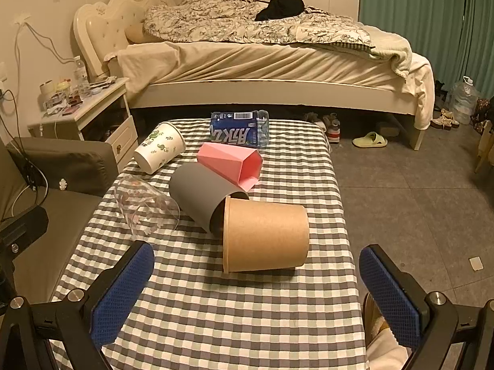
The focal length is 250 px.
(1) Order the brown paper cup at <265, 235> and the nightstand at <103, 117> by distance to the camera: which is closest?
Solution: brown paper cup
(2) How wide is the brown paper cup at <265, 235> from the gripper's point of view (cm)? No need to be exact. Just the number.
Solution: 9
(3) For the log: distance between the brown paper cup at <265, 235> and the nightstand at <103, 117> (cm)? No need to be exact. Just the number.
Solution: 146
